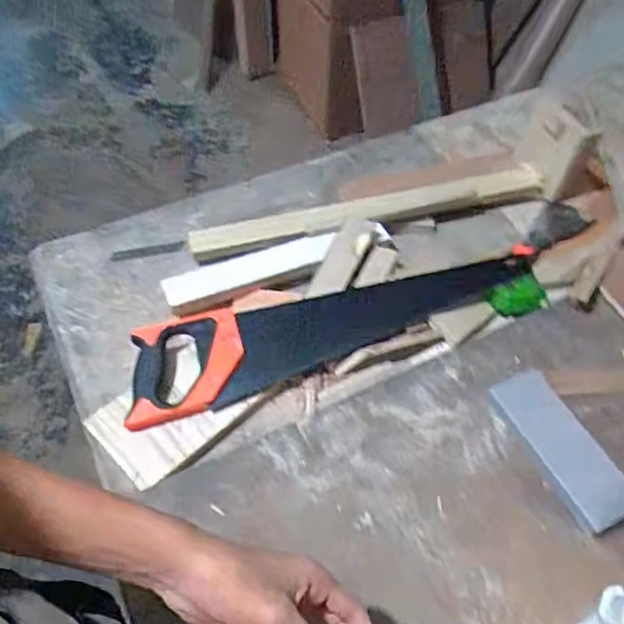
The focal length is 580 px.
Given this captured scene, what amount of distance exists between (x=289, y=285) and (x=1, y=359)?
4.281 feet

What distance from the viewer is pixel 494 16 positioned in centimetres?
220.3

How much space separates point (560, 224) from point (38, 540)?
818mm

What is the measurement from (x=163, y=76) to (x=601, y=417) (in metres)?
2.606

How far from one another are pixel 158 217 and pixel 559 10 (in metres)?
1.758

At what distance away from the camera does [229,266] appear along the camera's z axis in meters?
0.801

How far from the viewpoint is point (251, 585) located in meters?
0.360

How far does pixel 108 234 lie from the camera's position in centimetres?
87.0

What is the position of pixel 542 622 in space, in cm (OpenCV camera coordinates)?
(20.1, 27.1, 49.9)

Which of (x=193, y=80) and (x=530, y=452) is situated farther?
(x=193, y=80)

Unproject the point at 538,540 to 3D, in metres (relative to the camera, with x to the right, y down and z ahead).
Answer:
(0.214, 0.217, 0.544)

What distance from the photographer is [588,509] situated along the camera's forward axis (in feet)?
1.829

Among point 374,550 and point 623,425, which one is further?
point 623,425

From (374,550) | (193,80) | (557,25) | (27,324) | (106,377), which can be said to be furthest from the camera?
(193,80)

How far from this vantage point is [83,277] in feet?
2.668

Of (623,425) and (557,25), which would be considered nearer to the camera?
(623,425)

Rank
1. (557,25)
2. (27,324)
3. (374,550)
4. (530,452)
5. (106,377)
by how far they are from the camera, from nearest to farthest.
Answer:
(374,550) < (530,452) < (106,377) < (27,324) < (557,25)

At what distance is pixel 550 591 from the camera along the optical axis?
51.5cm

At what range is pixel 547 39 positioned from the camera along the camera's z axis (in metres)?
2.193

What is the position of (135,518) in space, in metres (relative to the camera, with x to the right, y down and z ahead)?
(-0.116, 0.136, 0.379)

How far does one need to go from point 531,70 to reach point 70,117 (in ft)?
6.469

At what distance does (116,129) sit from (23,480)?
96.04 inches

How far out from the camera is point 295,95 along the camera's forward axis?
2500mm
